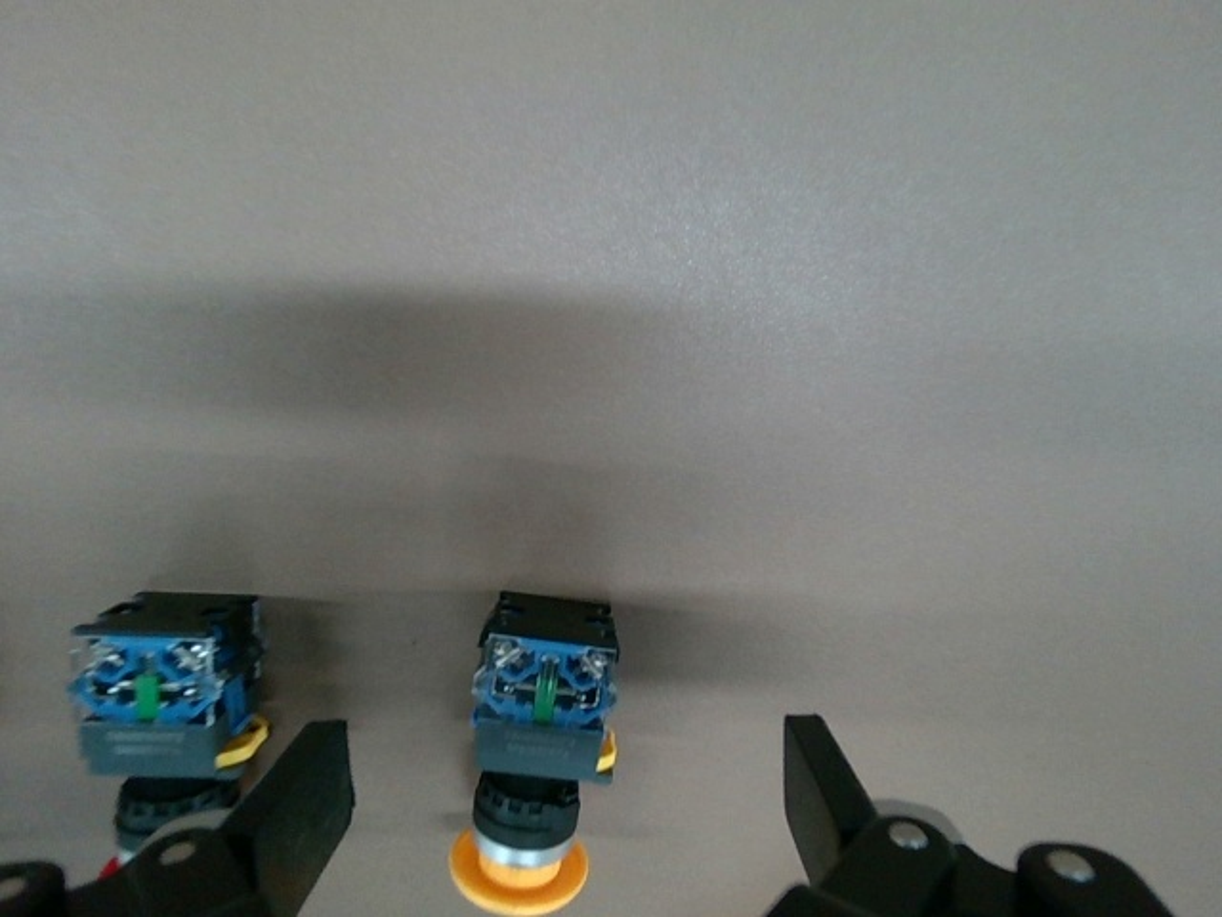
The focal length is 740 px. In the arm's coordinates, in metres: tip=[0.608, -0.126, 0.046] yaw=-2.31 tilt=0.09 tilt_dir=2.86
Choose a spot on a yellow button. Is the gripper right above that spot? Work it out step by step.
Yellow button: at (539, 726)
Going straight down, the gripper lands at: (568, 672)
Offset right in the picture ≈ -0.007 m
Offset up in the picture ≈ -0.015 m
Picture right, in the arm's axes = (cos(yaw), sin(yaw)) = (cos(-2.31), sin(-2.31)) = (-0.674, -0.739)
Picture up, in the arm's axes = (-sin(yaw), cos(yaw)) = (0.739, -0.674)
Move = offset right * picture right + offset up * picture up = -0.007 * (-0.674, -0.739) + (-0.015) * (0.739, -0.674) = (-0.006, 0.015) m
New position = tip + move = (0.608, -0.126) + (-0.006, 0.015) = (0.602, -0.111) m
Distance to move = sqrt((-0.006)^2 + 0.015^2) = 0.016 m
Lined up (within 0.02 m)? 0.016 < 0.02, so yes
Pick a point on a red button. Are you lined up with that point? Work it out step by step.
Red button: at (163, 700)
Going straight down, the gripper lands at: (568, 672)
Offset right in the picture ≈ -0.102 m
Offset up in the picture ≈ -0.004 m
Picture right, in the arm's axes = (cos(yaw), sin(yaw)) = (cos(-2.31), sin(-2.31)) = (-0.674, -0.739)
Picture up, in the arm's axes = (-sin(yaw), cos(yaw)) = (0.739, -0.674)
Move = offset right * picture right + offset up * picture up = -0.102 * (-0.674, -0.739) + (-0.004) * (0.739, -0.674) = (0.066, 0.078) m
New position = tip + move = (0.608, -0.126) + (0.066, 0.078) = (0.674, -0.048) m
Distance to move = sqrt(0.066^2 + 0.078^2) = 0.102 m
Lined up (within 0.02 m)? 0.102 >= 0.02, so no
